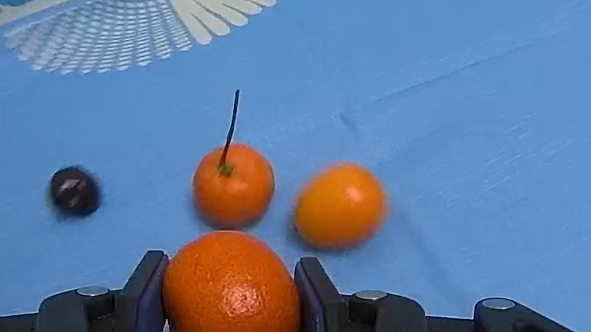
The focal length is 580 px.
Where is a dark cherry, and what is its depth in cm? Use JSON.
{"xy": [74, 188], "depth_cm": 28.0}
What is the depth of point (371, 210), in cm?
22.9
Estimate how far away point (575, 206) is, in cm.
21.5
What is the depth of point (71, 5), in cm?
45.5
